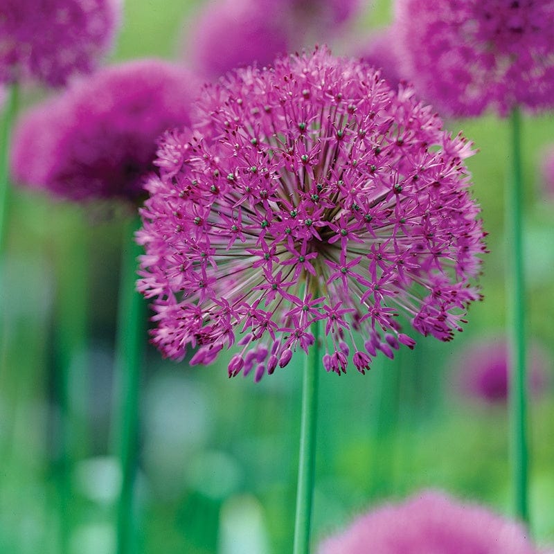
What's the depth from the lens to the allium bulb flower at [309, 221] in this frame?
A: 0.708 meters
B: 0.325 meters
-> B
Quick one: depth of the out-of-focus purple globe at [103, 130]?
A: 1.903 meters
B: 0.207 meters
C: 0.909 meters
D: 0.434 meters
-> D
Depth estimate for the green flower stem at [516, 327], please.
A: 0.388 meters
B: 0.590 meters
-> A
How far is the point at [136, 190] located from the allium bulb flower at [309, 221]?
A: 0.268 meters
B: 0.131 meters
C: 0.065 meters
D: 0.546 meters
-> B
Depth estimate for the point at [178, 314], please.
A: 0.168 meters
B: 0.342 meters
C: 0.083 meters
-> B
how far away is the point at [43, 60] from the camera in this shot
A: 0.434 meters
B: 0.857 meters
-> A
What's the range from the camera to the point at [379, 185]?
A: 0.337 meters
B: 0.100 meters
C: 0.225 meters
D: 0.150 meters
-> A
